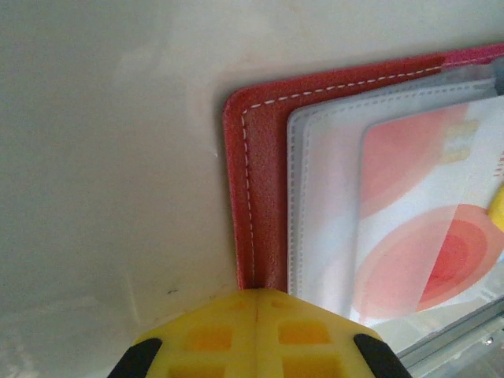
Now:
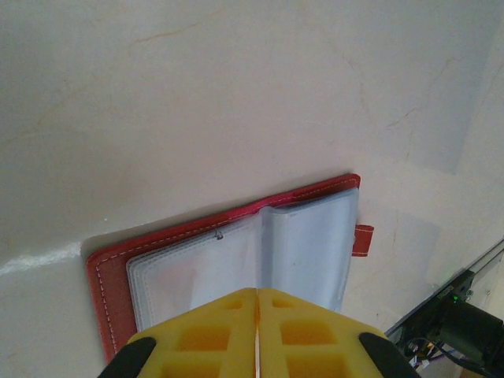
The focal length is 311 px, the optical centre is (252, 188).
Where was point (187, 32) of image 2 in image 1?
out of view
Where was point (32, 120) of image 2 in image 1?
out of view
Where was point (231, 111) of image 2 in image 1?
out of view
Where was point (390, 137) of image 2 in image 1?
out of view
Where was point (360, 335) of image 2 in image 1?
on the gripper
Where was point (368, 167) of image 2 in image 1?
out of view
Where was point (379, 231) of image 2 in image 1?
out of view
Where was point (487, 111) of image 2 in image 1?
out of view
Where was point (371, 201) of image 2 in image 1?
out of view
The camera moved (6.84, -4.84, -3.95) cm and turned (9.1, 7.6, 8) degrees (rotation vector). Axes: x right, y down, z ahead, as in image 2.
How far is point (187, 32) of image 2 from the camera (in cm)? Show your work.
Match in image 1: out of view, so can't triangulate
Estimated depth ≈ 10.9 cm
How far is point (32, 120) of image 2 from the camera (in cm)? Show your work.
Match in image 1: out of view, so can't triangulate
Estimated depth ≈ 8.9 cm
